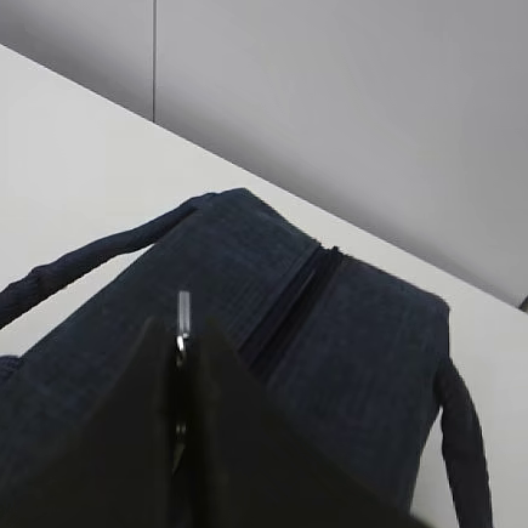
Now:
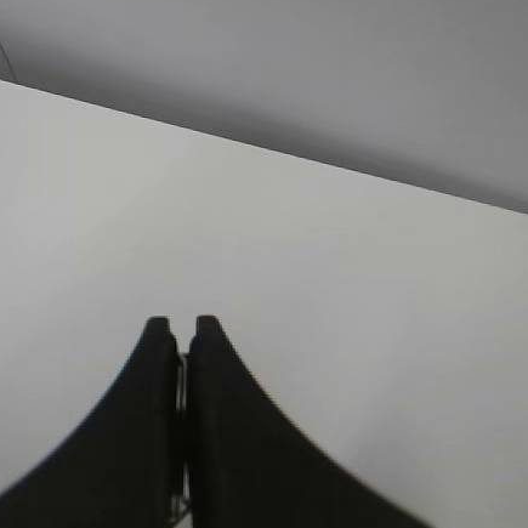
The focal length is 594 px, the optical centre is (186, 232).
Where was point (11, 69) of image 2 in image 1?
[152, 111]
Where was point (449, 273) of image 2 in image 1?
[450, 324]
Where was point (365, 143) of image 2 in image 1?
[410, 228]
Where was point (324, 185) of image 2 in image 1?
[376, 248]
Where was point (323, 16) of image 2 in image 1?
[406, 138]
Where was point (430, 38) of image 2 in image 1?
[472, 170]
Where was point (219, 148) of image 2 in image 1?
[305, 205]
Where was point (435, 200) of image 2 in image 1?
[449, 277]
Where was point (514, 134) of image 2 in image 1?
[511, 244]
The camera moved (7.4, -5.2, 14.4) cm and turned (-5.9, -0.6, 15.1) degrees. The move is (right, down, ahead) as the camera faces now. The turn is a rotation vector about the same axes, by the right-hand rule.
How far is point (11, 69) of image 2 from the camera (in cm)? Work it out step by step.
In image 1: (152, 111)
Lens distortion: small
With the camera's turn undone = (152, 111) rotated by (5.9, 0.6, -15.1) degrees = (118, 59)
Shift in x = 118 − 11 = 107 px
Pixels from centre = 118 − 186 = -68 px
Depth = (focal length × move right − pixels from centre × move ahead) / shift = (594 × 7.4 − (-68) × 14.4) / 107 = (4395.6 − (-979.2)) / 107 = 5374.8 / 107 = 50.2 cm
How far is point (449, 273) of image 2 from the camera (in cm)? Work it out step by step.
In image 1: (450, 324)
Lens distortion: small
With the camera's turn undone = (450, 324) rotated by (5.9, 0.6, -15.1) degrees = (463, 191)
Shift in y = 191 − 273 = -82 px
Pixels from centre = 191 − 232 = -41 px
Depth = (focal length × move down − pixels from centre × move ahead) / shift = (594 × (-5.2) − (-41) × 14.4) / (-82) = (-3088.8 − (-590.4)) / (-82) = -2498.4 / (-82) = 30.5 cm
